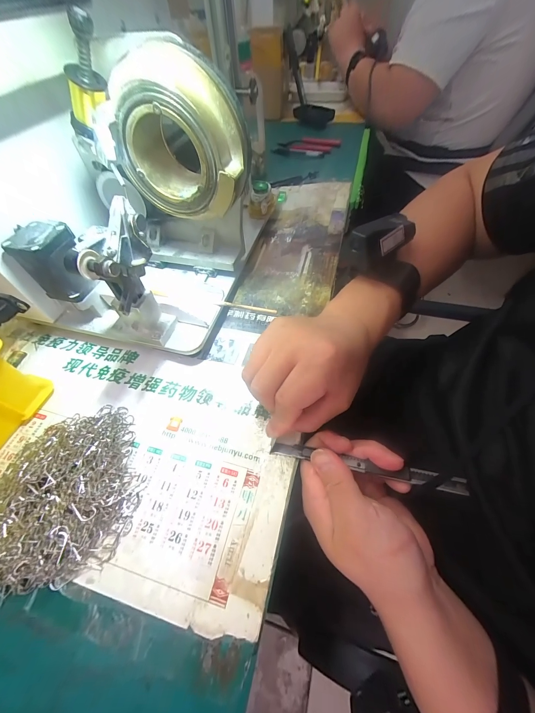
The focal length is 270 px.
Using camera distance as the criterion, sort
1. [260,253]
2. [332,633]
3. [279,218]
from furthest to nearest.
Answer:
[279,218]
[260,253]
[332,633]

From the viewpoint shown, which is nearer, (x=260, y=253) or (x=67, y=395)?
(x=67, y=395)

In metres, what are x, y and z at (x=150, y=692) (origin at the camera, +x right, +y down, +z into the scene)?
(-0.067, 0.194, 0.155)

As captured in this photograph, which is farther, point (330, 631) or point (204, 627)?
point (330, 631)

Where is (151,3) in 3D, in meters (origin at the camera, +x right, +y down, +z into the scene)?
(-0.127, -0.387, 0.294)

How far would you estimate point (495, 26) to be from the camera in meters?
0.525

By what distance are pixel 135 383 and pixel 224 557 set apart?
17.6 cm

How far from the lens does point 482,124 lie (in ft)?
2.162

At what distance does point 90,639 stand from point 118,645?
0.062 ft

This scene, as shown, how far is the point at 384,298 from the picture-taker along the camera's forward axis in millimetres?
249

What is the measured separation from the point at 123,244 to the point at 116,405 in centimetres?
14.9

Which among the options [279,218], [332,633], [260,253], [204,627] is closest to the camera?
[204,627]

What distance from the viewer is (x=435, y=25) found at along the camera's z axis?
517 millimetres

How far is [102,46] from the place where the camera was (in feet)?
0.692

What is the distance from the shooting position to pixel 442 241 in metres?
0.296

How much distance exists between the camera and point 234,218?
0.988 feet

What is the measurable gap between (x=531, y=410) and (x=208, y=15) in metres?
0.492

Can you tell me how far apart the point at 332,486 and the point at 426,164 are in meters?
0.930

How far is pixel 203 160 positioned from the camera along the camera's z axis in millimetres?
218

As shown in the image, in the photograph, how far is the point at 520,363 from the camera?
8.71 inches

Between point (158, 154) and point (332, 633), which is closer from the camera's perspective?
point (158, 154)

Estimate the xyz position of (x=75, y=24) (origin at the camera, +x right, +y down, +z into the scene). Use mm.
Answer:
(-125, -217, 175)

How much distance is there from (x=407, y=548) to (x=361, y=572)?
0.106 feet
